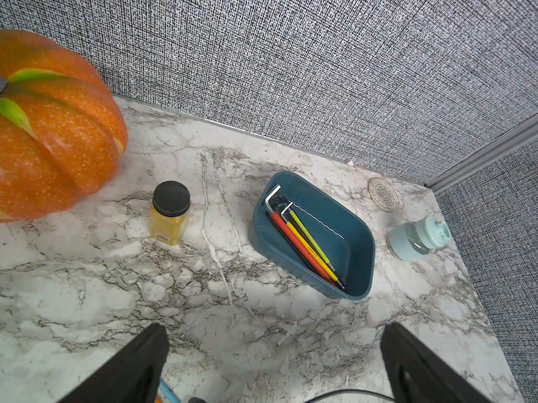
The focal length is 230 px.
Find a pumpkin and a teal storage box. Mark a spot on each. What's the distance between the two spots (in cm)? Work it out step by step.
Pumpkin: pixel (33, 143), depth ~ 22.4 cm
Teal storage box: pixel (349, 248), depth ~ 49.0 cm
Gap in the image plane ~ 43.3 cm
Depth gap = 49.0 - 22.4 = 26.6 cm
Total distance = sqrt(gap in the image plane**2 + depth gap**2) = sqrt(43.3**2 + 26.6**2) = 50.8 cm
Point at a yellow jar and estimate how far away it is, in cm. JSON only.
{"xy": [170, 203], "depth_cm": 27.4}
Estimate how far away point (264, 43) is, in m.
0.409
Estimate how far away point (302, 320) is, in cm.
38.4
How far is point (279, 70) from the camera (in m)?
0.448
